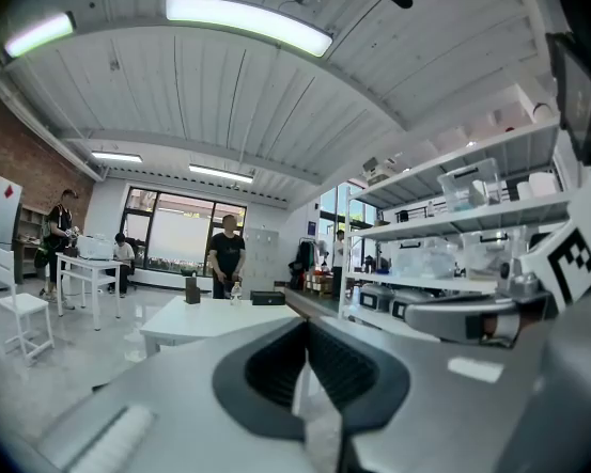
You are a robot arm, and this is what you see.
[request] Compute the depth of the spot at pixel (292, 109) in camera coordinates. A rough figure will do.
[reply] Estimated at 1.7 metres.
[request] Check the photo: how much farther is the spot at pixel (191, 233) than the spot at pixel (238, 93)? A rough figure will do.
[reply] The spot at pixel (191, 233) is farther by 2.6 metres.
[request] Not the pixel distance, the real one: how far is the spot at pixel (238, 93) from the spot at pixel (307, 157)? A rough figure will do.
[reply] I get 1.5 metres.
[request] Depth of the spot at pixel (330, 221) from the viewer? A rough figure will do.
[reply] Looks like 5.9 metres.
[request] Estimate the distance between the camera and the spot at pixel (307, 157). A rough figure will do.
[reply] Around 2.7 metres.
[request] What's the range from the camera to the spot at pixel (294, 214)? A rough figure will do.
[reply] 5.2 metres, roughly.
